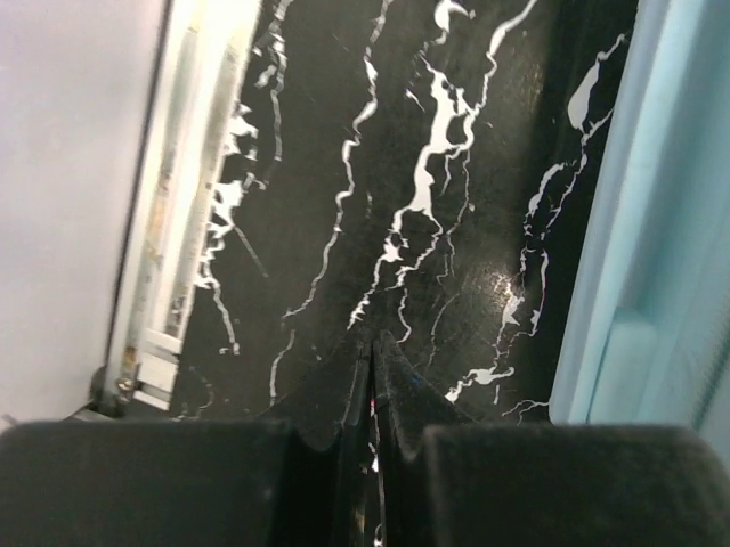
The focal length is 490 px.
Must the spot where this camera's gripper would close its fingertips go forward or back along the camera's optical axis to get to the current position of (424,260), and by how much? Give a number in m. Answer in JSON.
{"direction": "forward", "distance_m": 0.093}

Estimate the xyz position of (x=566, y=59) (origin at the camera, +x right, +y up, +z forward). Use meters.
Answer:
(0.085, 0.090, 0.205)

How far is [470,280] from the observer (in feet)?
0.789

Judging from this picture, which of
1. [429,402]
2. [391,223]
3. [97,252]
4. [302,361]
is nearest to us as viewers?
[429,402]

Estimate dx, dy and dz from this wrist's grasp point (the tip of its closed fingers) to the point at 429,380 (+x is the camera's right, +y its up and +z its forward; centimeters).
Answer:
(3.2, -3.7, 11.1)

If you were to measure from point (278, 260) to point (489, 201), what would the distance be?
11.0 centimetres

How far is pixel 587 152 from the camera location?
0.214 meters

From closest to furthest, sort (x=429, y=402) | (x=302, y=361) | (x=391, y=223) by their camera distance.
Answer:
(x=429, y=402), (x=391, y=223), (x=302, y=361)

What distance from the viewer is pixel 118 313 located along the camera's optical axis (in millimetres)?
322

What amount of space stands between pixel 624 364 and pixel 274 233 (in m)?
0.172

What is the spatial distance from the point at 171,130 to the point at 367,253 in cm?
13.9

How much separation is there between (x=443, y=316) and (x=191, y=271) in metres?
0.139

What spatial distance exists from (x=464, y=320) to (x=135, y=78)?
0.220m

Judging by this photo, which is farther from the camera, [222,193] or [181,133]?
[181,133]

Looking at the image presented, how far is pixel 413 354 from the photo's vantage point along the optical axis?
10.14 inches

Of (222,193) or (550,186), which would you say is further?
(222,193)

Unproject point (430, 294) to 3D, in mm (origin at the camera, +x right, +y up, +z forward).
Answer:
(33, -11, 247)

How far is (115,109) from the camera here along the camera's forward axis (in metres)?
0.265

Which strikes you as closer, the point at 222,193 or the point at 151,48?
the point at 222,193

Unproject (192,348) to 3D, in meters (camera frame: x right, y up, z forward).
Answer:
(-0.098, -0.043, 0.284)

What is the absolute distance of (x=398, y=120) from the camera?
0.225 metres

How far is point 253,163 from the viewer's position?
24.4 centimetres

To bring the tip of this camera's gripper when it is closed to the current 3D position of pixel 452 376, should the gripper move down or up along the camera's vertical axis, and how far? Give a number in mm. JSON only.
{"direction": "down", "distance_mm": 35}

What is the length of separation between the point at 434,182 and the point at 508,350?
9.2 centimetres

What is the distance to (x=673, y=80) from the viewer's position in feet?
0.411

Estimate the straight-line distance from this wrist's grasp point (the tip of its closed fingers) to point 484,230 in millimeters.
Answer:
107

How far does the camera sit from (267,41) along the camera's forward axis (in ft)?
0.741
